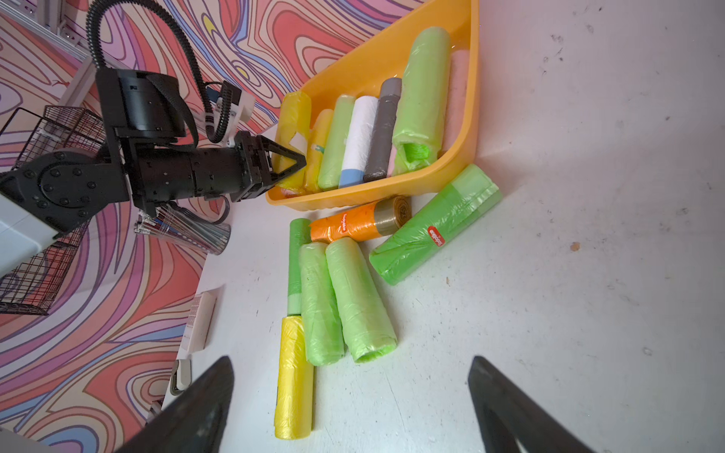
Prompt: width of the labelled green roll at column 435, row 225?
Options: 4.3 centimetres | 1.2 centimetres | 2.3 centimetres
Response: 4.3 centimetres

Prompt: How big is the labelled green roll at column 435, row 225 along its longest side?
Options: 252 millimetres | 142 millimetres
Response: 142 millimetres

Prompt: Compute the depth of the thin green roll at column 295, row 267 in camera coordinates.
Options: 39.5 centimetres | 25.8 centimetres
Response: 39.5 centimetres

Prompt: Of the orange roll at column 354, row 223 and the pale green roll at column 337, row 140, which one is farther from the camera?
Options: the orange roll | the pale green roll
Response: the pale green roll

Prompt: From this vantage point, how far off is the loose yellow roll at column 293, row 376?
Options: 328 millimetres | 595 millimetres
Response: 328 millimetres

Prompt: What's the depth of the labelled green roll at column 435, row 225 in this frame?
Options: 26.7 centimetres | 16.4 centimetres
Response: 26.7 centimetres

